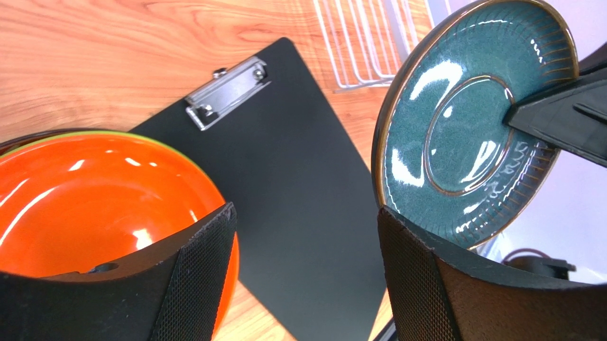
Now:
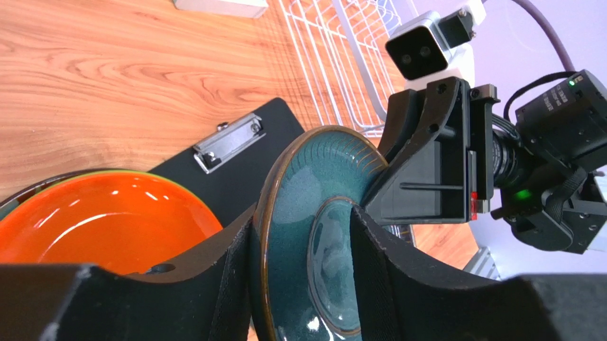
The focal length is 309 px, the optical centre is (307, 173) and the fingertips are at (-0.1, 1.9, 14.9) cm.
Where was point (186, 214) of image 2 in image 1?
[179, 185]
